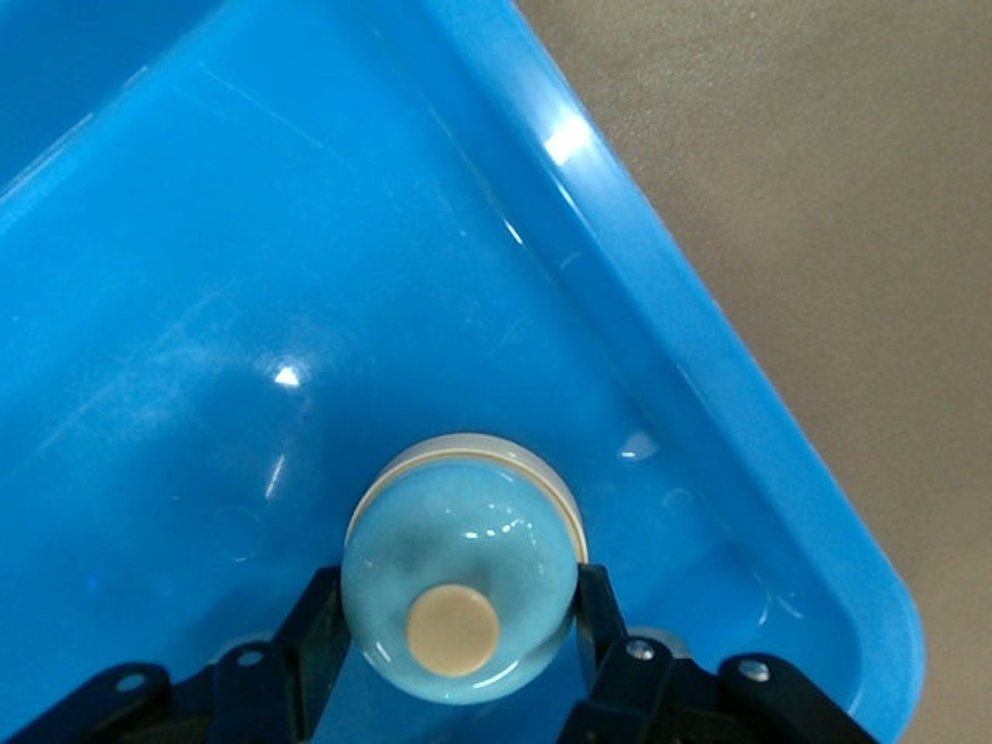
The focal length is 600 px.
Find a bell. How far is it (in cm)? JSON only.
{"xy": [461, 566], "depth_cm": 13.0}
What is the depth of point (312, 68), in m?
0.150
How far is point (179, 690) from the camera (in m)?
0.110
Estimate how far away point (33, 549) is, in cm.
17.2
